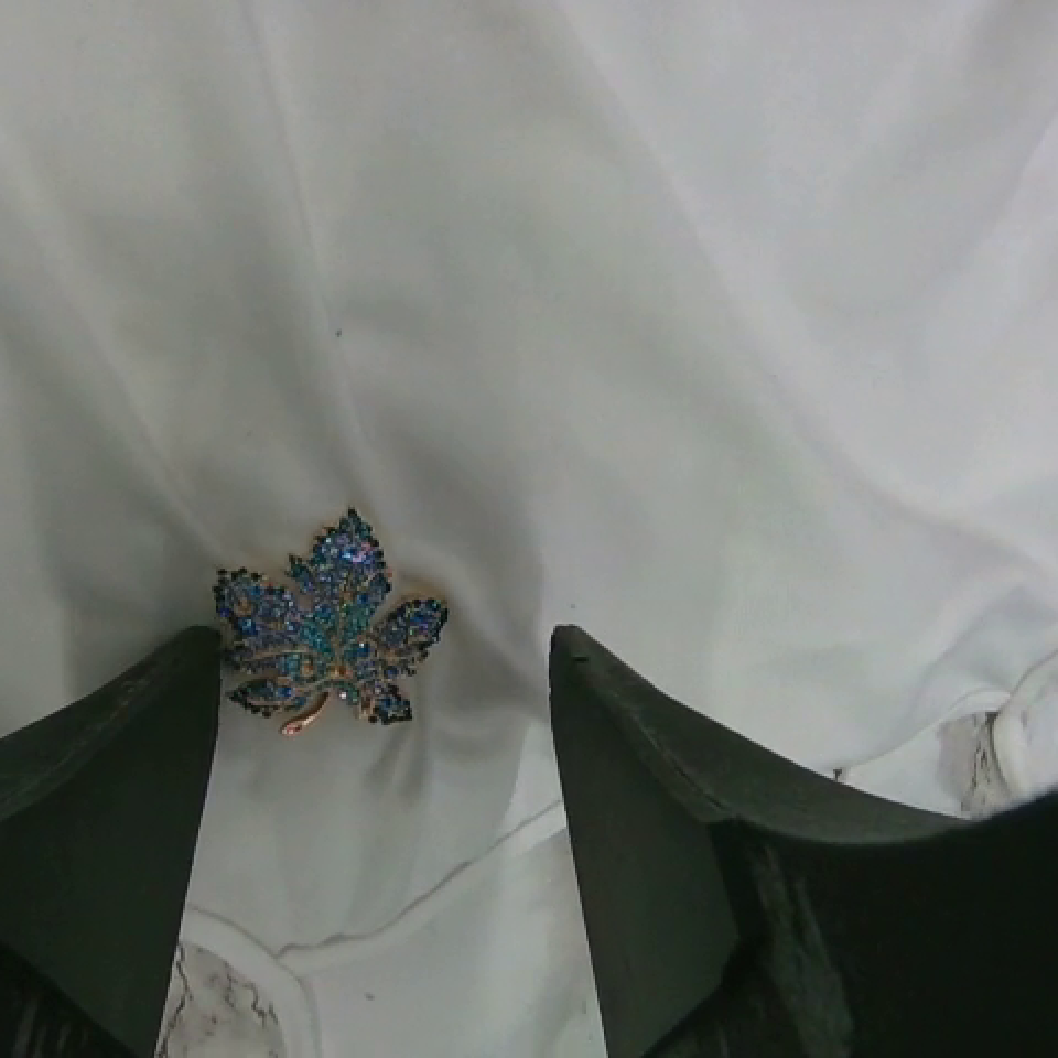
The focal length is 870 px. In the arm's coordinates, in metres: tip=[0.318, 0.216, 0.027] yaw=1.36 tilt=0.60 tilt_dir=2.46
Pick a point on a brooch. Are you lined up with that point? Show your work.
Brooch: pixel (309, 640)
Going straight down, the gripper lands at: (370, 631)
Gap right in the picture ≈ -0.011 m
Gap up in the picture ≈ 0.000 m
Picture right, in the arm's axes = (cos(yaw), sin(yaw)) = (cos(1.36), sin(1.36)) = (0.209, 0.978)
Picture up, in the arm's axes = (-sin(yaw), cos(yaw)) = (-0.978, 0.209)
Move = gap right × picture right + gap up × picture up = -0.011 × (0.209, 0.978) + 0.000 × (-0.978, 0.209) = (-0.002, -0.011) m
Goal = tip + move = (0.318, 0.216) + (-0.002, -0.011) = (0.316, 0.205) m
Length of the move = √((-0.002)² + (-0.011)²) = 0.011 m
Lined up (within 0.02 m)? 0.011 < 0.02, so yes
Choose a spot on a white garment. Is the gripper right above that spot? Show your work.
White garment: pixel (686, 325)
Going straight down, the gripper lands at: (370, 631)
Gap right in the picture ≈ 0.063 m
Gap up in the picture ≈ 0.050 m
Picture right, in the arm's axes = (cos(yaw), sin(yaw)) = (cos(1.36), sin(1.36)) = (0.209, 0.978)
Picture up, in the arm's axes = (-sin(yaw), cos(yaw)) = (-0.978, 0.209)
Move = gap right × picture right + gap up × picture up = 0.063 × (0.209, 0.978) + 0.050 × (-0.978, 0.209) = (-0.036, 0.072) m
Goal = tip + move = (0.318, 0.216) + (-0.036, 0.072) = (0.282, 0.288) m
Length of the move = √((-0.036)² + 0.072²) = 0.080 m
Lined up (within 0.02 m)? 0.080 ≥ 0.02, so no
